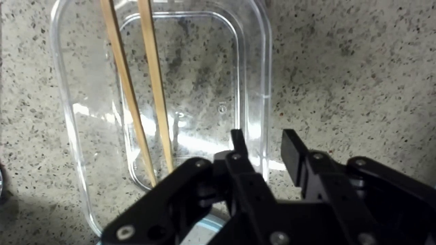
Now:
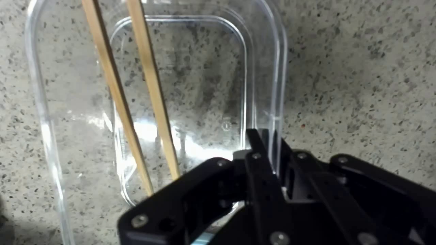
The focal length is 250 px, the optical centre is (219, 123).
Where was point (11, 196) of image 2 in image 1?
[16, 173]
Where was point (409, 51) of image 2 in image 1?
[375, 50]
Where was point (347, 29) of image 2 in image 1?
[321, 28]
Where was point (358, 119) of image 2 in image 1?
[330, 109]
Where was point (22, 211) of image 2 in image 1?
[26, 187]
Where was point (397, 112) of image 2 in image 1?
[365, 104]
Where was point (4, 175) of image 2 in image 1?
[10, 154]
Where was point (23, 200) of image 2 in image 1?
[27, 177]
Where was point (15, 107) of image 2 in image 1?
[23, 91]
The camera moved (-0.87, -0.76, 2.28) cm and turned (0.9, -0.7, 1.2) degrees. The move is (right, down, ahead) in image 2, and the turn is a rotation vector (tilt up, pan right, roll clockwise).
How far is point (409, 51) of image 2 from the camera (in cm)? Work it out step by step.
Match in image 1: (375, 50)
Lens distortion: small
With the camera's turn undone = (375, 50) rotated by (-0.9, 0.7, -1.2) degrees = (377, 50)
Disparity in x = 377 - 409 = -32 px
Pixels from centre = 377 - 219 = 158 px
Depth = (focal length * move right - pixels from centre * move ahead) / disparity = (250 * (-0.87) - 158 * 2.28) / (-32) = (-217.5 - 360.24) / (-32) = -577.74 / (-32) = 18.1 cm
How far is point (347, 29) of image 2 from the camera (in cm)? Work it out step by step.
Match in image 1: (321, 28)
Lens distortion: small
With the camera's turn undone = (321, 28) rotated by (-0.9, 0.7, -1.2) degrees = (322, 30)
Disparity in x = 322 - 347 = -25 px
Pixels from centre = 322 - 219 = 103 px
Depth = (focal length * move right - pixels from centre * move ahead) / disparity = (250 * (-0.87) - 103 * 2.28) / (-25) = (-217.5 - 234.84) / (-25) = -452.34 / (-25) = 18.1 cm
